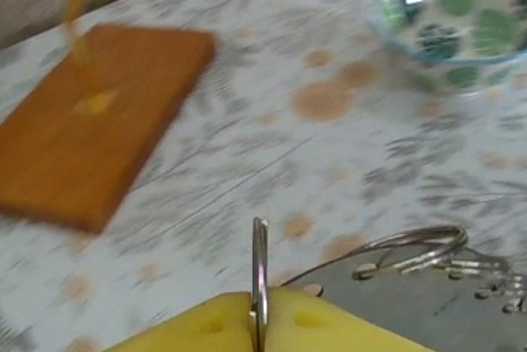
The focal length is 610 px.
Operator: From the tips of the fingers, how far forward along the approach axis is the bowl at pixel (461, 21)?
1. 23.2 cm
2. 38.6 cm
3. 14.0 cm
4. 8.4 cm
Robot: 2. 38.6 cm
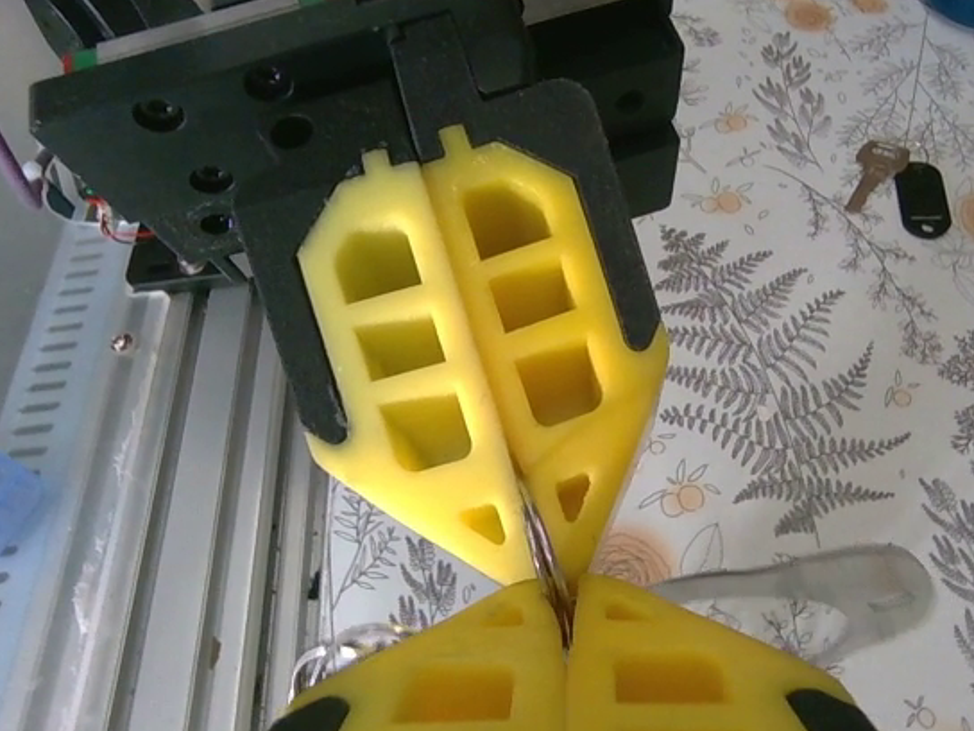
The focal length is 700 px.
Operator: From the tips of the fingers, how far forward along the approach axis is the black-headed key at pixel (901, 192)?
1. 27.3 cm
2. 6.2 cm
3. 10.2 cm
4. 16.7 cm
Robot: 1. 27.3 cm
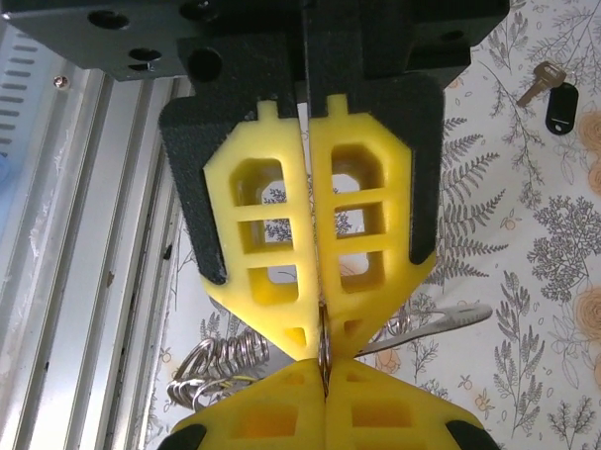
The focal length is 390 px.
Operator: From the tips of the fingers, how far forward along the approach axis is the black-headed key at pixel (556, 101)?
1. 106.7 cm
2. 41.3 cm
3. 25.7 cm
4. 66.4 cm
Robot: 3. 25.7 cm
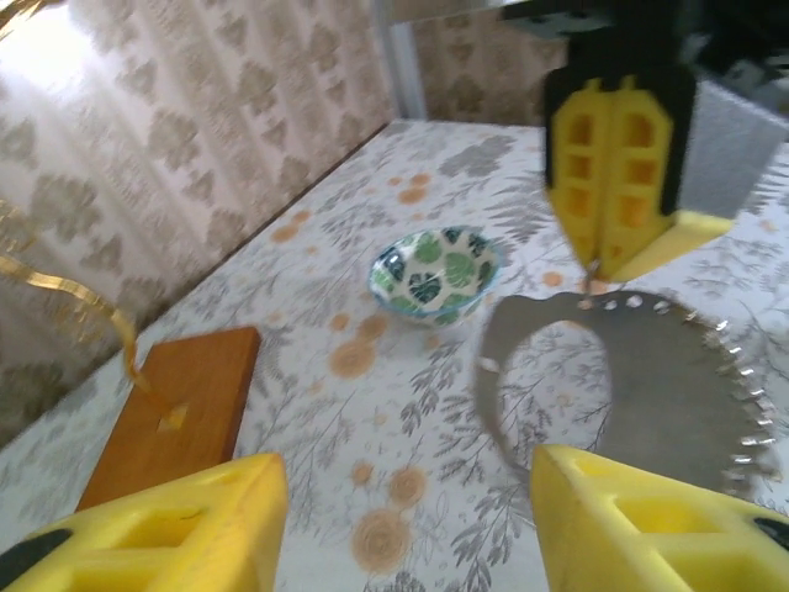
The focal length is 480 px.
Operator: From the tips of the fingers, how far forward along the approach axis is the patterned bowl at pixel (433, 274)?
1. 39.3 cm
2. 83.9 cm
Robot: 1. 39.3 cm
